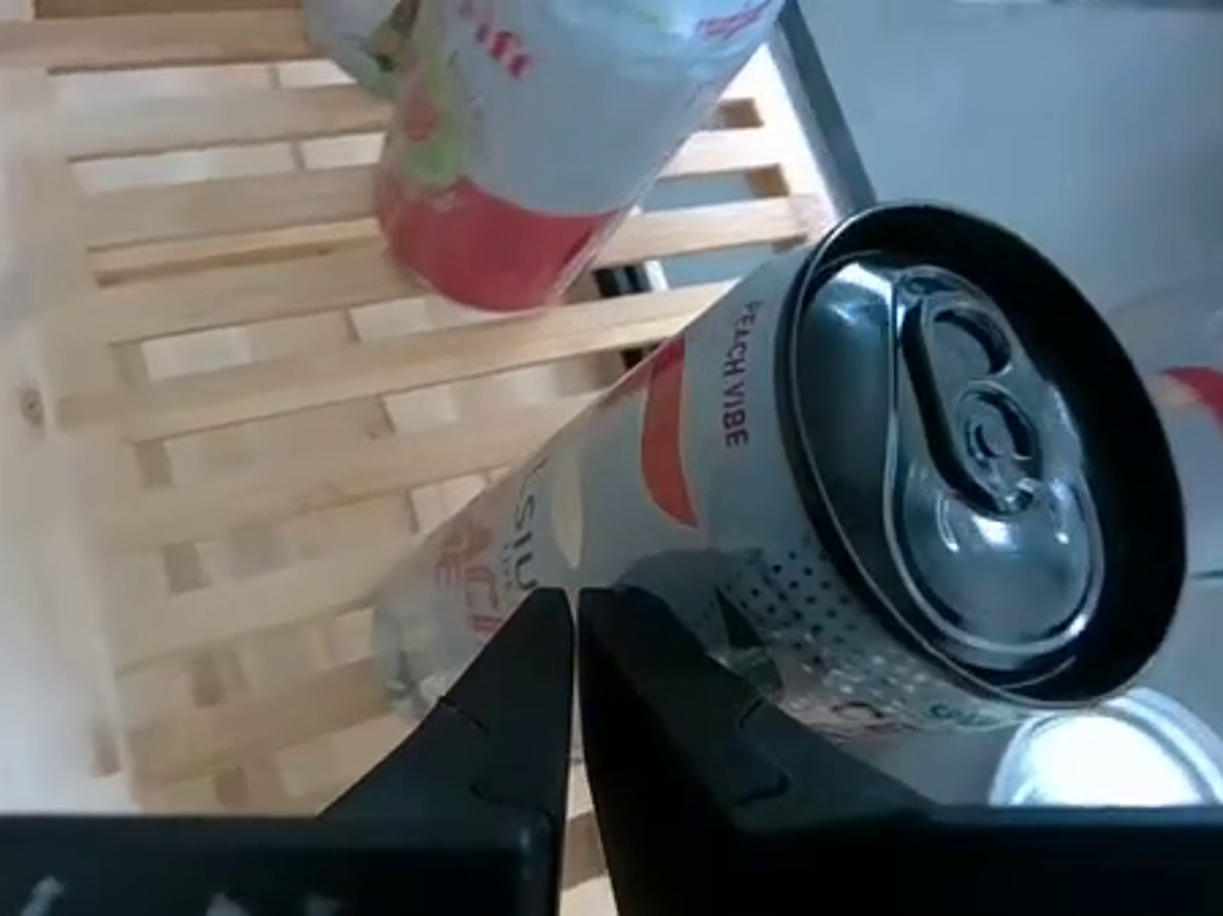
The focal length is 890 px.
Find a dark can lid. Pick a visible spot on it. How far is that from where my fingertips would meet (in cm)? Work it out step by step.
Where the fingertips would meet: at (589, 631), depth: about 10.9 cm
Dark can lid: at (985, 471), depth: about 9.4 cm
Ahead = object depth - fingertip depth = 9.4 - 10.9 = -1.5 cm
Right of the fingertips: about 4.1 cm
Down from the fingertips: about -2.0 cm
Total distance = sqrt(ahead^2 + right^2 + down^2) = sqrt((-1.5)^2 + 4.1^2 + (-2.0)^2) = 4.8 cm
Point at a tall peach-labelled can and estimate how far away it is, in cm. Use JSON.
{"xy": [555, 91], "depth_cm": 16.4}
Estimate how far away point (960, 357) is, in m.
0.098
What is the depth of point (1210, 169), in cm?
207.3
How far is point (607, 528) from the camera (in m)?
0.114
